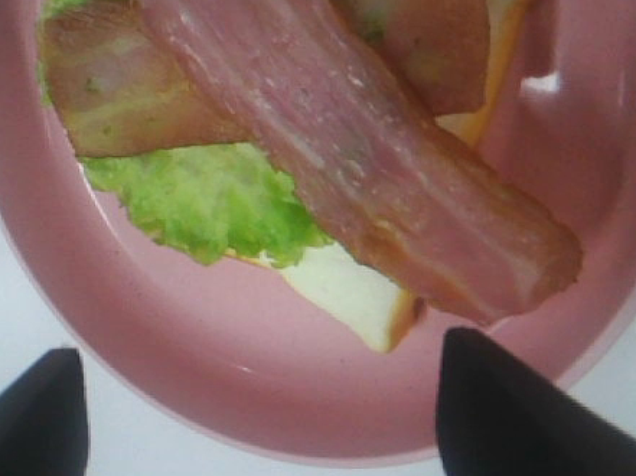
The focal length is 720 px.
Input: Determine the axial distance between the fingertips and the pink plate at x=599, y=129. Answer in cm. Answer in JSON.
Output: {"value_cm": 5.7}
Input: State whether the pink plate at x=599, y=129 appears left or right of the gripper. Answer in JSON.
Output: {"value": "right"}
